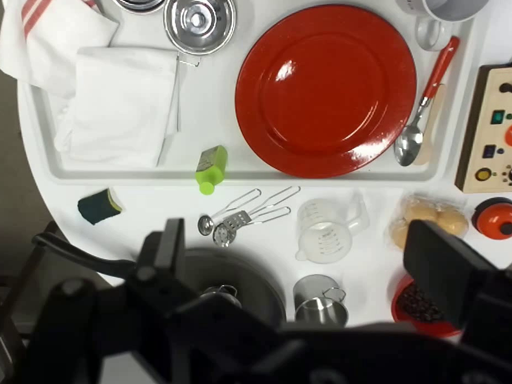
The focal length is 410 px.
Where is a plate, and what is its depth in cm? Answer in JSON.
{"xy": [326, 92], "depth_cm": 59.6}
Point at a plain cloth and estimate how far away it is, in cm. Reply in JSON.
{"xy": [122, 105], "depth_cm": 60.6}
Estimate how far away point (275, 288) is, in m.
0.81
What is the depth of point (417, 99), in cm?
59.5
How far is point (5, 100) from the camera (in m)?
1.39
